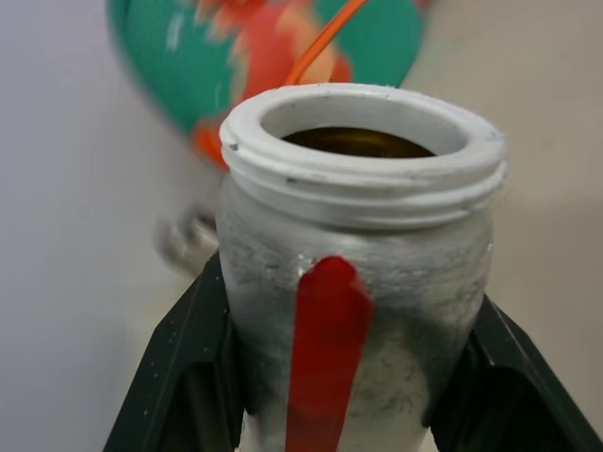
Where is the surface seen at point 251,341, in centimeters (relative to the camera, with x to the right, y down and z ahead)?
(-0.8, 1.9, 6.2)

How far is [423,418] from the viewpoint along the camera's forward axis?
6.7 cm

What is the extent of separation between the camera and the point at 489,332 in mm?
63

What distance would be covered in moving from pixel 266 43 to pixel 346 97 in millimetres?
208

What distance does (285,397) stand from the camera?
2.41 inches

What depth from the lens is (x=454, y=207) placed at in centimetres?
5.3

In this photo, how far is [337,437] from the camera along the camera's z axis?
0.063m

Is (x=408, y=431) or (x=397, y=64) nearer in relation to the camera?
(x=408, y=431)

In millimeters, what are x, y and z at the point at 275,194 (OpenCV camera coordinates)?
(-4, -5, 53)

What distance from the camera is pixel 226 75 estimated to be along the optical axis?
0.245 metres

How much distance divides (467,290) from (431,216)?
1.4 cm

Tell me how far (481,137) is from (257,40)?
0.224 meters

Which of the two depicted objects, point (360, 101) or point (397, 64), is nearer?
point (360, 101)

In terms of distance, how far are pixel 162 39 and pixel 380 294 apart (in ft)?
0.837

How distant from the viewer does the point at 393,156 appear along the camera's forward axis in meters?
0.070

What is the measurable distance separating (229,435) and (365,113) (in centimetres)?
6.3

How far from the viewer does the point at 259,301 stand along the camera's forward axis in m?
0.057

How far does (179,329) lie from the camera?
0.063 metres

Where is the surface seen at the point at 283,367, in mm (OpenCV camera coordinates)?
(-3, 22, 59)

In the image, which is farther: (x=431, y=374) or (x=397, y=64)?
(x=397, y=64)
